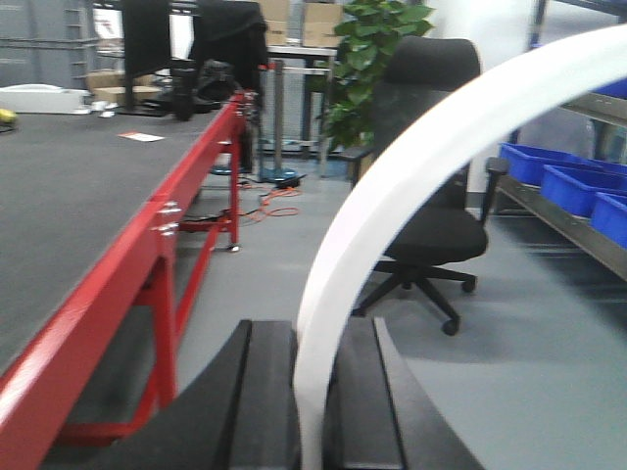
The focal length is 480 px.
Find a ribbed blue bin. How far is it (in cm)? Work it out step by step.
Position in the image: (608, 219)
Edges: (608, 194), (608, 237)
Size in pixels = 237 − 194 = 43 px
Actual size ≈ 17.6 cm
Distance = focal length × actual size / size in pixels = 480 × 17.6 / 43 = 196.5 cm
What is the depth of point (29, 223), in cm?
88.8
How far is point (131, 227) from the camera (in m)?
0.89
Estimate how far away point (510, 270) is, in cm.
246.0
